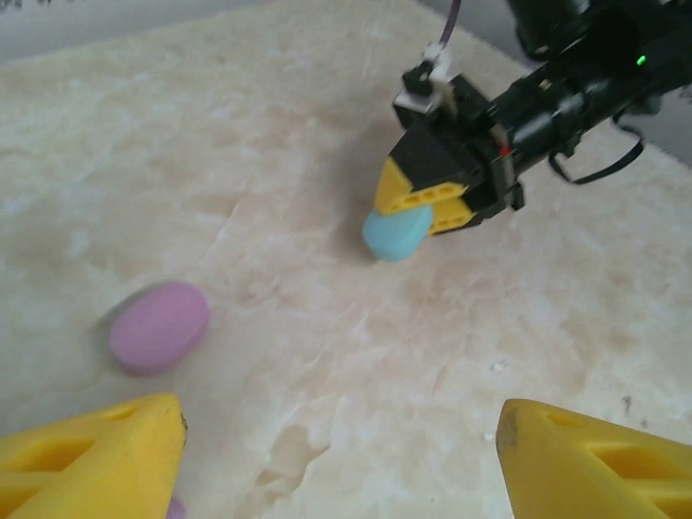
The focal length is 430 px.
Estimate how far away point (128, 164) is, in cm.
34.4
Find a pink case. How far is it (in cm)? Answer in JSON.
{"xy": [159, 324], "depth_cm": 24.6}
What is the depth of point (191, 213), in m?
0.329
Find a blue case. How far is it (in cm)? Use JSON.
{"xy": [395, 233], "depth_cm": 30.5}
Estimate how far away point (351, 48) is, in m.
0.527
